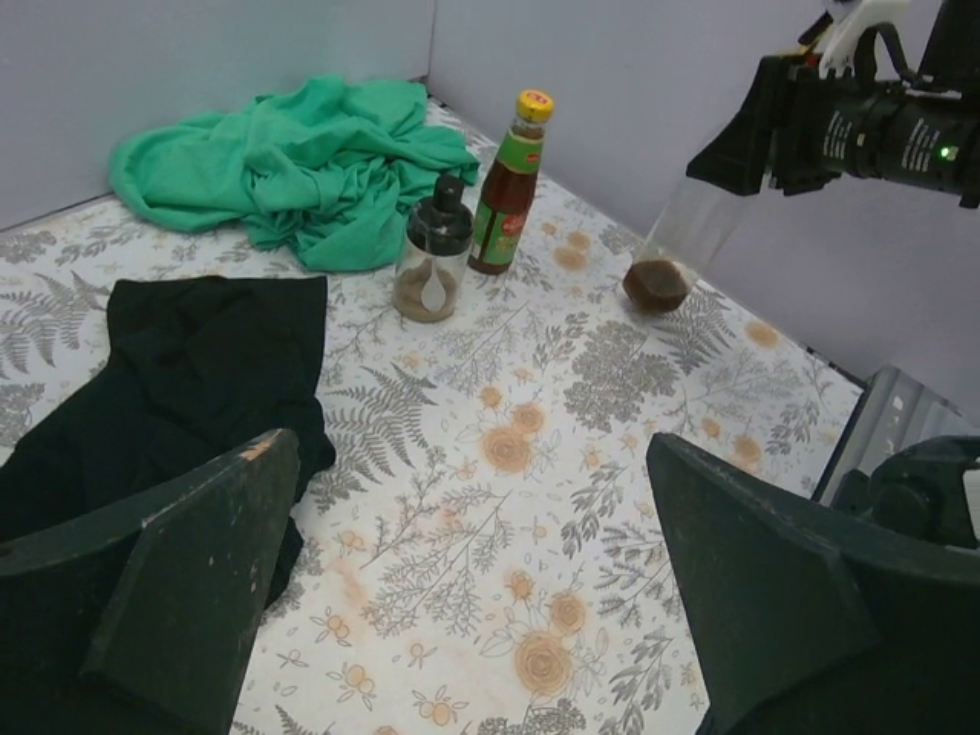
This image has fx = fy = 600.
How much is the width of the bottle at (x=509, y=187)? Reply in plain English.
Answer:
A grasp on the bottle at (x=509, y=187) requires a jaw opening of about 1.8 in.
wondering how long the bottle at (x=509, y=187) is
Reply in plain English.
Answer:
The maximum extent of the bottle at (x=509, y=187) is roughly 7.5 in.
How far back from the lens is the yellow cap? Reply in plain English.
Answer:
The distance from the camera to the yellow cap is 20.3 in.
